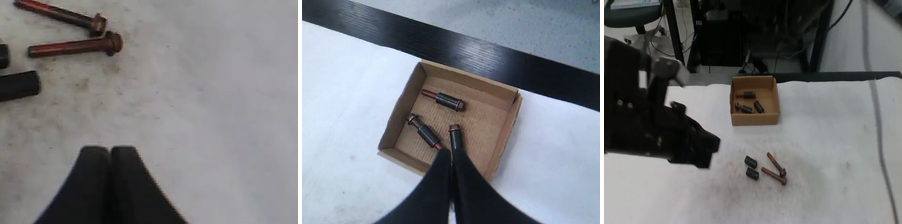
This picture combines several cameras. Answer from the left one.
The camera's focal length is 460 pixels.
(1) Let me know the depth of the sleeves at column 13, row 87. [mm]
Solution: The sleeves at column 13, row 87 sits about 307 millimeters away.
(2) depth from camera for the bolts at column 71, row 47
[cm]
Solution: Around 34.4 centimeters.
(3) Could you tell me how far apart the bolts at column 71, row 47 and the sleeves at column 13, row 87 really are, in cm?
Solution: Straight line: 5.8 centimeters.
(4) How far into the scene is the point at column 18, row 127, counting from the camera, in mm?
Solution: Maybe 315 millimeters.
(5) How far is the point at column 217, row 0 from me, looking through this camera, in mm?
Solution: 437 millimeters from the camera.
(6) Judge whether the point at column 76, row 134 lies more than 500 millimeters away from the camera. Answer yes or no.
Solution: No.
